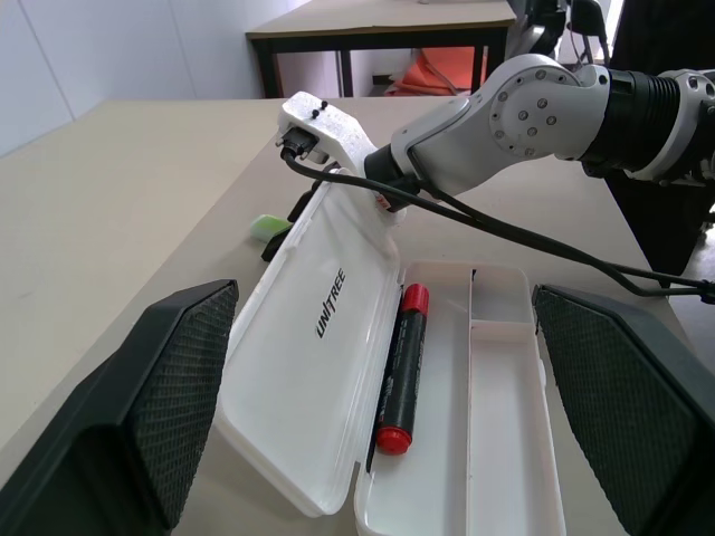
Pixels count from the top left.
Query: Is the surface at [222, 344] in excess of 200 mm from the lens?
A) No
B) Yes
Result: A
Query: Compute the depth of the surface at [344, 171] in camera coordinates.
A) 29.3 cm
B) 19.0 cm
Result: A
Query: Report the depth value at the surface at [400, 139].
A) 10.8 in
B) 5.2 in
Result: A
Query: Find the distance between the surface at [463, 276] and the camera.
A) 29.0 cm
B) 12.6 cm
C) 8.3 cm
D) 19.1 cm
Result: A
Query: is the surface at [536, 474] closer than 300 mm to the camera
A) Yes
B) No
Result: A
